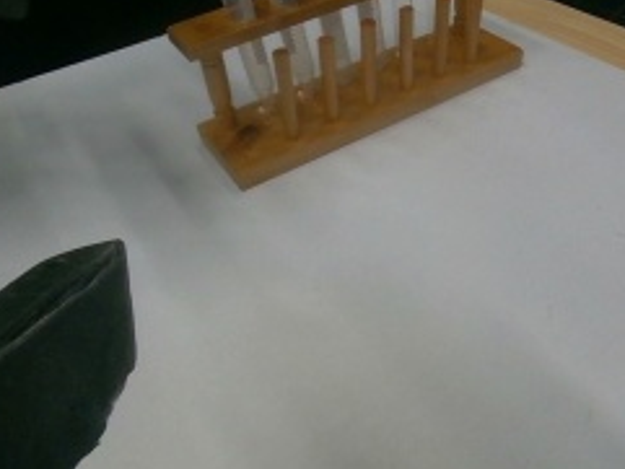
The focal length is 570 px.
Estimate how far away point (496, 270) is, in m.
0.293
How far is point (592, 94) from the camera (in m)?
0.401
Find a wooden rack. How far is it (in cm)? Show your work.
Position in the image: (400, 81)
Edges: (213, 105), (477, 19)
Size in the image = √((477 - 213)² + (105 - 19)²) = 278 px
Actual size ≈ 19.4 cm
Distance from the camera = focal length · actual size / size in the image = 570 · 19.4 / 278 = 39.8 cm
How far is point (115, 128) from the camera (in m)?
0.413
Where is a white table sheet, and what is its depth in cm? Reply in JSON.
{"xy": [413, 309], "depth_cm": 27.9}
